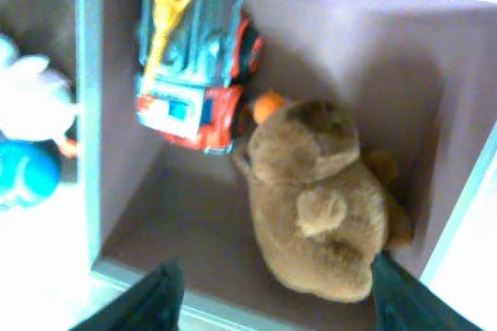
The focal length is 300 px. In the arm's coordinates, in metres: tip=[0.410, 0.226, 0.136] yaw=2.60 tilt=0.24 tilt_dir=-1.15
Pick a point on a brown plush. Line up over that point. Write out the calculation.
Brown plush: at (329, 216)
Where the gripper would land: (296, 192)
Gap right in the image ≈ 0.017 m
Gap up in the image ≈ -0.009 m
Image right, in the arm's axes = (cos(yaw), sin(yaw)) = (cos(2.60), sin(2.60)) = (-0.857, 0.516)
Image up, in the arm's axes = (-sin(yaw), cos(yaw)) = (-0.516, -0.857)
Move = gap right × image right + gap up × image up = 0.017 × (-0.857, 0.516) + (-0.009) × (-0.516, -0.857) = (-0.010, 0.016) m
Goal = tip + move = (0.410, 0.226) + (-0.010, 0.016) = (0.400, 0.242) m
Length of the move = √((-0.010)² + 0.016²) = 0.019 m
Already lined up (within 0.02 m)? 0.019 < 0.02, so yes
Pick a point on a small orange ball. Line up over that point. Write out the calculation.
Small orange ball: at (269, 102)
Where the gripper would land: (296, 192)
Gap right in the image ≈ -0.025 m
Gap up in the image ≈ 0.043 m
Image right, in the arm's axes = (cos(yaw), sin(yaw)) = (cos(2.60), sin(2.60)) = (-0.857, 0.516)
Image up, in the arm's axes = (-sin(yaw), cos(yaw)) = (-0.516, -0.857)
Move = gap right × image right + gap up × image up = -0.025 × (-0.857, 0.516) + 0.043 × (-0.516, -0.857) = (-0.001, -0.050) m
Goal = tip + move = (0.410, 0.226) + (-0.001, -0.050) = (0.409, 0.176) m
Length of the move = √((-0.001)² + (-0.050)²) = 0.050 m
Already lined up (within 0.02 m)? 0.050 ≥ 0.02, so no
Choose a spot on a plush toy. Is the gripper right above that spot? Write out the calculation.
Plush toy: at (24, 88)
Where the gripper would land: (296, 192)
Gap right in the image ≈ -0.211 m
Gap up in the image ≈ 0.050 m
Image right, in the arm's axes = (cos(yaw), sin(yaw)) = (cos(2.60), sin(2.60)) = (-0.857, 0.516)
Image up, in the arm's axes = (-sin(yaw), cos(yaw)) = (-0.516, -0.857)
Move = gap right × image right + gap up × image up = -0.211 × (-0.857, 0.516) + 0.050 × (-0.516, -0.857) = (0.155, -0.152) m
Goal = tip + move = (0.410, 0.226) + (0.155, -0.152) = (0.565, 0.074) m
Length of the move = √(0.155² + (-0.152)²) = 0.217 m
Lined up (within 0.02 m)? 0.217 ≥ 0.02, so no
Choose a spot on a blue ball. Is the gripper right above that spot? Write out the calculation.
Blue ball: at (17, 166)
Where the gripper would land: (296, 192)
Gap right in the image ≈ -0.229 m
Gap up in the image ≈ -0.012 m, ignoring height (the point only appears above the landing spot because of the viewpoint)
Image right, in the arm's axes = (cos(yaw), sin(yaw)) = (cos(2.60), sin(2.60)) = (-0.857, 0.516)
Image up, in the arm's axes = (-sin(yaw), cos(yaw)) = (-0.516, -0.857)
Move = gap right × image right + gap up × image up = -0.229 × (-0.857, 0.516) + (-0.012) × (-0.516, -0.857) = (0.202, -0.108) m
Goal = tip + move = (0.410, 0.226) + (0.202, -0.108) = (0.612, 0.118) m
Length of the move = √(0.202² + (-0.108)²) = 0.229 m
Lined up (within 0.02 m)? 0.229 ≥ 0.02, so no
